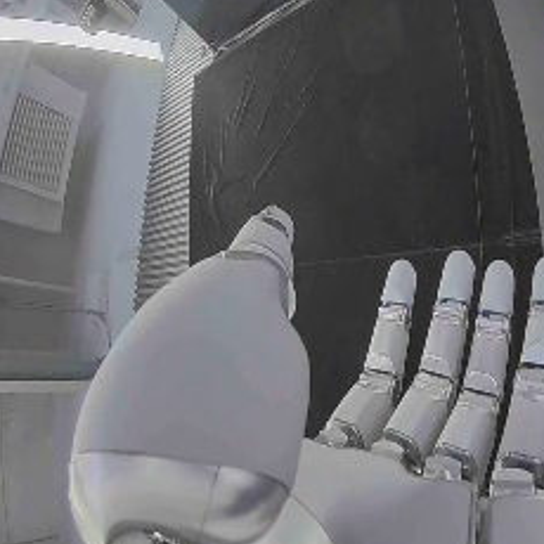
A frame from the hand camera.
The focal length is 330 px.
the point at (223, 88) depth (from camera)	1.43 meters
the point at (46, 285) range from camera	2.14 meters
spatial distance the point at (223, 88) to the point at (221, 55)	0.18 meters
